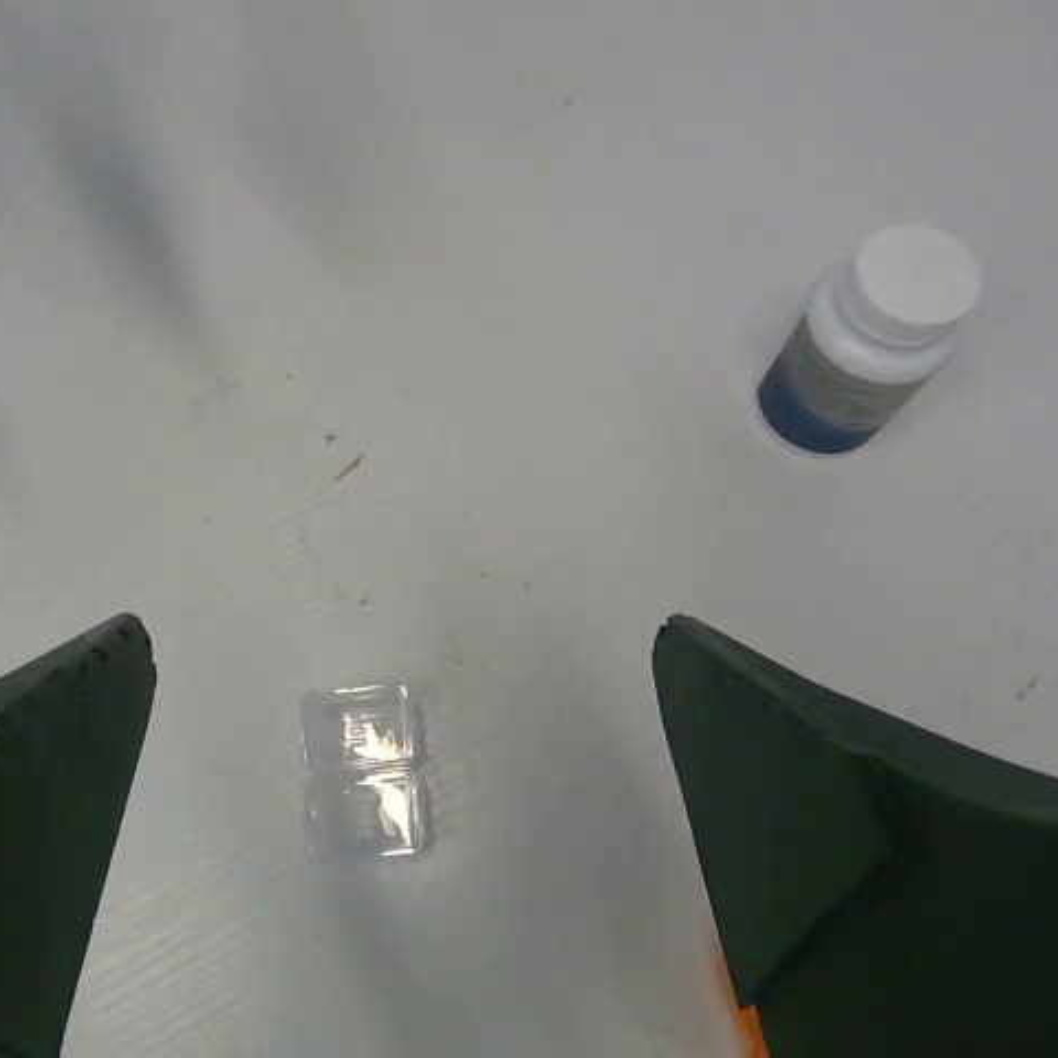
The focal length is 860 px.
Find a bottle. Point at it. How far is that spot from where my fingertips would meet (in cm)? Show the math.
Where the fingertips would meet: pixel (405, 636), depth ≈ 14.9 cm
Bottle: pixel (873, 336), depth ≈ 27.5 cm
Ahead = object depth − fingertip depth = 27.5 − 14.9 = 12.6 cm
Right of the fingertips ≈ 15.0 cm
Down from the fingertips ≈ -8.2 cm
Straight-line distance = √(ahead² + right² + down²) = √(12.6² + 15.0² + (-8.2)²) = 21.2 cm
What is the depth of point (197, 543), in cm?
34.4
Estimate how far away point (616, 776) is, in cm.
30.4
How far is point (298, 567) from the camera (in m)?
0.34
